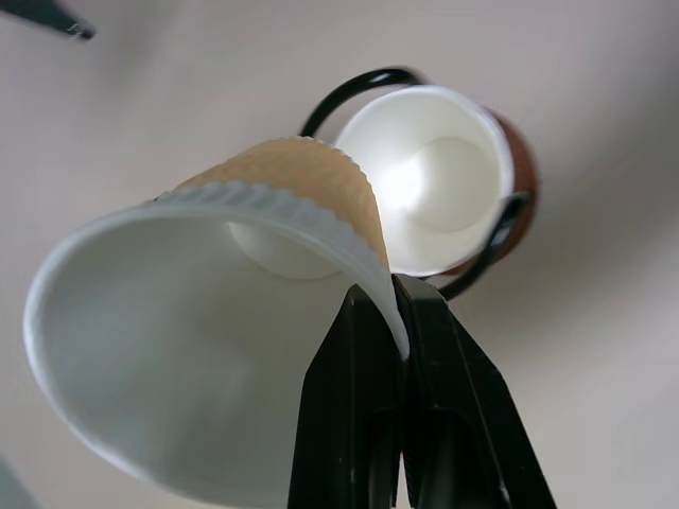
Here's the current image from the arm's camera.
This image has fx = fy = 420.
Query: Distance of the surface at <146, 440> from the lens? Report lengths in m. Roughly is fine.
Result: 0.08
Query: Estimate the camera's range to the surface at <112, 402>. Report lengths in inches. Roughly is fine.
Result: 3
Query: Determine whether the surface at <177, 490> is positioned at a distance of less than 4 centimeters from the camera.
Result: no
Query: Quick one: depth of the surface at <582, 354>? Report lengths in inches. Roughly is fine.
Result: 10
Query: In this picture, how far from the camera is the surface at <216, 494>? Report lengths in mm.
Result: 84
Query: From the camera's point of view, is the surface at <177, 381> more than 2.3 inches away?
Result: yes
